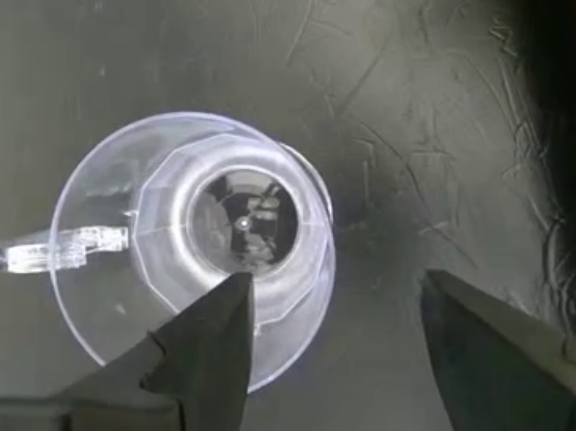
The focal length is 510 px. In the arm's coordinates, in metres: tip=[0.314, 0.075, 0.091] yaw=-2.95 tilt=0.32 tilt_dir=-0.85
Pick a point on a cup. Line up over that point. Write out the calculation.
Cup: at (196, 202)
Going straight down, the gripper lands at: (355, 233)
Gap right in the picture ≈ -0.041 m
Gap up in the picture ≈ 0.016 m
Picture right, in the arm's axes = (cos(yaw), sin(yaw)) = (cos(-2.95), sin(-2.95)) = (-0.982, -0.190)
Picture up, in the arm's axes = (-sin(yaw), cos(yaw)) = (0.190, -0.982)
Move = gap right * picture right + gap up * picture up = -0.041 * (-0.982, -0.190) + 0.016 * (0.190, -0.982) = (0.043, -0.008) m
Target = tip + move = (0.314, 0.075) + (0.043, -0.008) = (0.357, 0.067) m
Distance to move = sqrt(0.043^2 + (-0.008)^2) = 0.044 m
Already lined up (within 0.02 m)? 0.044 >= 0.02, so no
